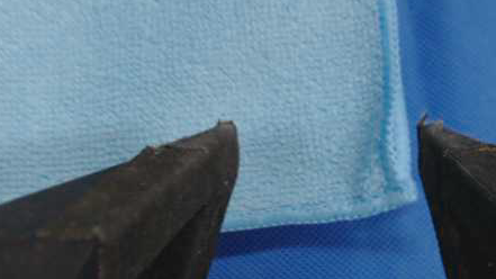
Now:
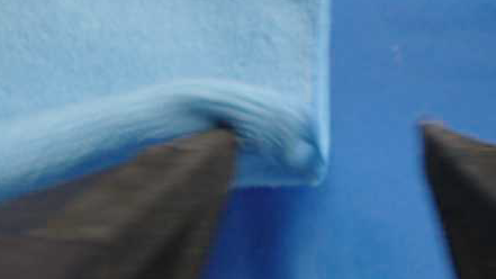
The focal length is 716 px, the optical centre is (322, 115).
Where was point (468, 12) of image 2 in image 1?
out of view
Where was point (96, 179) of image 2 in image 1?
on the gripper
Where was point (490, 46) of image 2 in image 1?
out of view
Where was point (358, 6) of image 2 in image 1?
out of view
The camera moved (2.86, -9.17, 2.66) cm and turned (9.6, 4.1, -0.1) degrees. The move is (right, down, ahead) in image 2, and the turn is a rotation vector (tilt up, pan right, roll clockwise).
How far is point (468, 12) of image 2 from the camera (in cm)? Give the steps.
Same point in image 1: out of view, so can't triangulate
Depth ~ 25.8 cm
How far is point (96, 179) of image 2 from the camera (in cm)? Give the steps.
Same point in image 1: it moves with the camera, so can't triangulate
Depth ~ 11.9 cm
